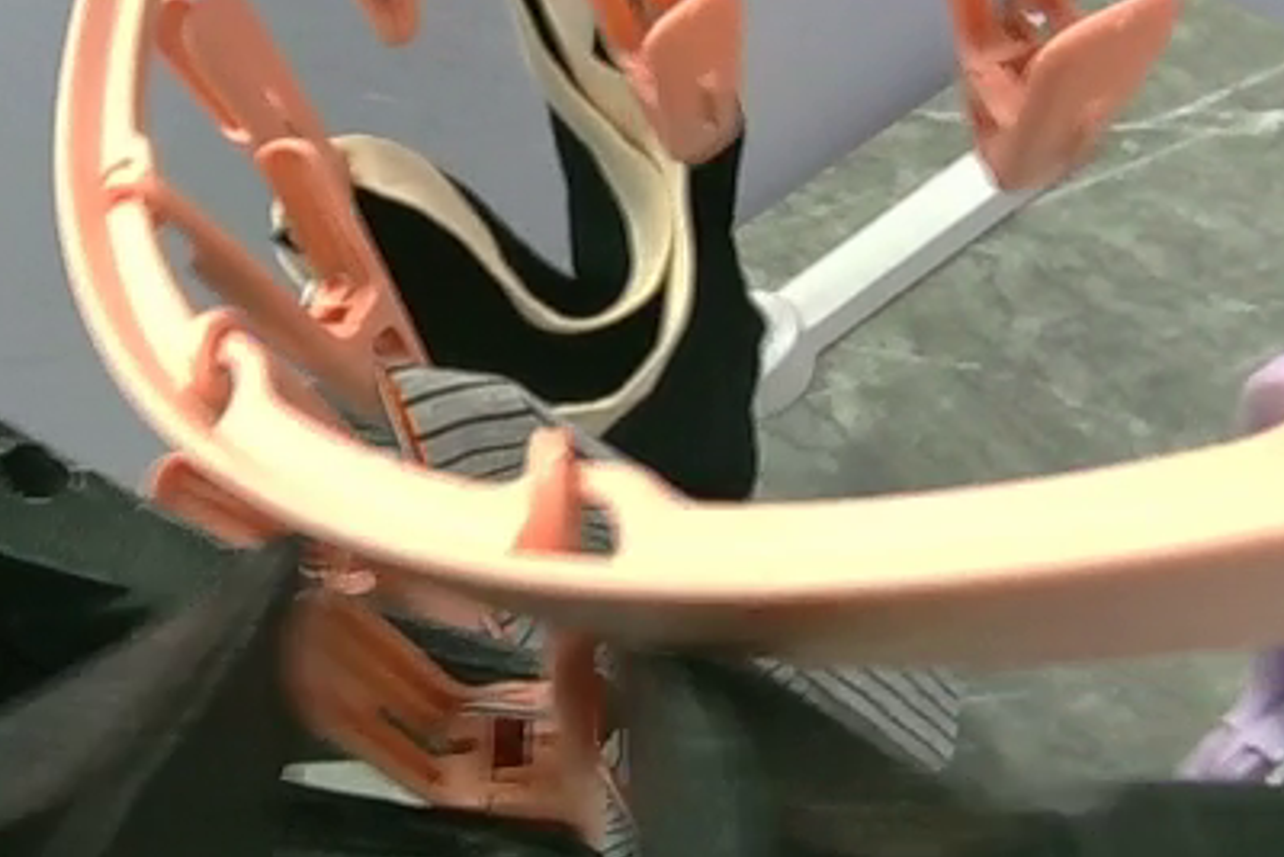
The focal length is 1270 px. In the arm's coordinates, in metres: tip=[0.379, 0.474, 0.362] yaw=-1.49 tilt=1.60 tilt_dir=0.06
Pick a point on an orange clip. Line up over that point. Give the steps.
Orange clip: at (383, 698)
Spot straight below the gripper: (457, 570)
Error right in the picture ≈ -0.011 m
Error up in the picture ≈ -0.012 m
Picture right, in the arm's axes = (cos(yaw), sin(yaw)) = (cos(-1.49), sin(-1.49)) = (0.081, -0.997)
Picture up, in the arm's axes = (-sin(yaw), cos(yaw)) = (0.997, 0.081)
Move = error right × picture right + error up × picture up = -0.011 × (0.081, -0.997) + (-0.012) × (0.997, 0.081) = (-0.013, 0.010) m
New position = tip + move = (0.379, 0.474) + (-0.013, 0.010) = (0.366, 0.484) m
Distance to move = √((-0.013)² + 0.010²) = 0.016 m
Lined up to begin with (within 0.02 m)? 0.016 < 0.02, so yes
